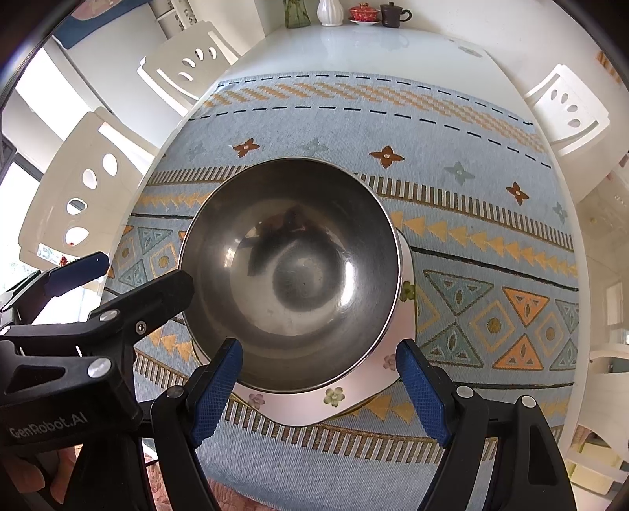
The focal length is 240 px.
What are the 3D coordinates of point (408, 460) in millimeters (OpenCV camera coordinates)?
(89, 178, 174)

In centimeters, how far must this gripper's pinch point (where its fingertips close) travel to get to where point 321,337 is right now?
0.5

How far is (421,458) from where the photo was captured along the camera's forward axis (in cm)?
17.3

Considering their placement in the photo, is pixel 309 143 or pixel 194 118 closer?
pixel 309 143

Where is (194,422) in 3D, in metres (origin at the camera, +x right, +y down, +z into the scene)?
(-0.039, 0.046, 0.060)

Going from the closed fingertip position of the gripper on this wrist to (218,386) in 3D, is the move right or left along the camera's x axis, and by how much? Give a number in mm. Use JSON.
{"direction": "left", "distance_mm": 40}

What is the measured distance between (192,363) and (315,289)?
18.1 centimetres

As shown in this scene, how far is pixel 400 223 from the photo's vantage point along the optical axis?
244mm

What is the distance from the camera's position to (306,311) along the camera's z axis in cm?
14.4

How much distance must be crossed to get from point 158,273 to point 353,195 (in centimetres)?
27.1

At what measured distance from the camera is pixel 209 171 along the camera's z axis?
0.988 feet

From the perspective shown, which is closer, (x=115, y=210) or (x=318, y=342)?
(x=318, y=342)

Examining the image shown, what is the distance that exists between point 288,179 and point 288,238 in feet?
0.123

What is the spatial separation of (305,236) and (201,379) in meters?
0.100

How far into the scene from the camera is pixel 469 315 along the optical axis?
20.8 centimetres

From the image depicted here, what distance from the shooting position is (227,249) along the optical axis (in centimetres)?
14.0

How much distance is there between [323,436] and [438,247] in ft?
0.730

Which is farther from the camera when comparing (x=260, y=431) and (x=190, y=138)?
(x=190, y=138)

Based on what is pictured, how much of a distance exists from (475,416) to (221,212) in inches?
6.05

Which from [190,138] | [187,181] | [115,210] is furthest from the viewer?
[115,210]

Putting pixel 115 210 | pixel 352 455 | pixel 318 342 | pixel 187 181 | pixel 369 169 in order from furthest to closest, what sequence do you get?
1. pixel 115 210
2. pixel 187 181
3. pixel 369 169
4. pixel 352 455
5. pixel 318 342

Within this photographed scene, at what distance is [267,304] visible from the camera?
5.77 inches

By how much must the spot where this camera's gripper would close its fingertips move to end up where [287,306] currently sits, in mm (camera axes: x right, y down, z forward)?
(-20, -20, 17)

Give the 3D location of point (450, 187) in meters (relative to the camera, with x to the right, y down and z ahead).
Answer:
(0.163, -0.111, 0.250)

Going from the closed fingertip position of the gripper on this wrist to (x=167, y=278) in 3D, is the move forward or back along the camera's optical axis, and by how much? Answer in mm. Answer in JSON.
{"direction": "back", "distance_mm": 44}

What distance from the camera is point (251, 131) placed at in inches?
12.44

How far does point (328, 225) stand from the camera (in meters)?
0.139
